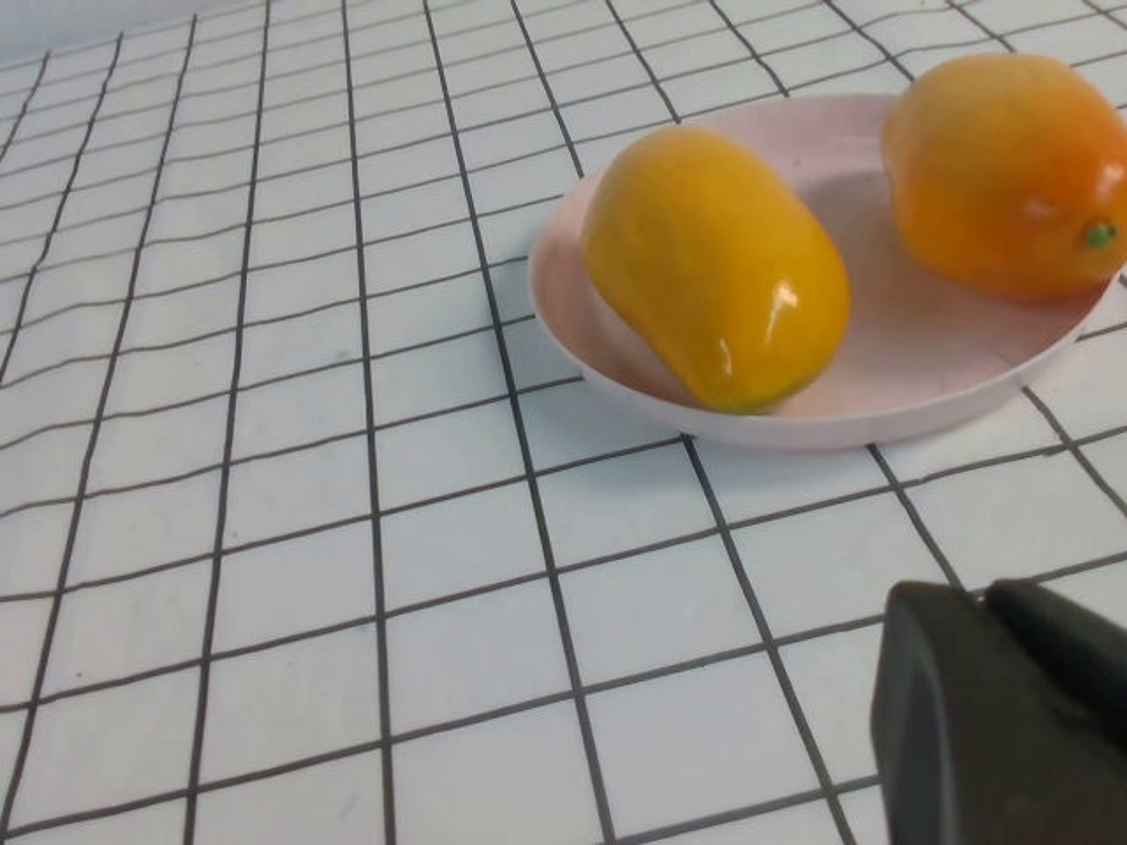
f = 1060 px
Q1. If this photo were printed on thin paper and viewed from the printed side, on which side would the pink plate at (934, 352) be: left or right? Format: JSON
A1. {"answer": "right"}

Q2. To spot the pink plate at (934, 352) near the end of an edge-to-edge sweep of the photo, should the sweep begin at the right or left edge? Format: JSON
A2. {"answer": "left"}

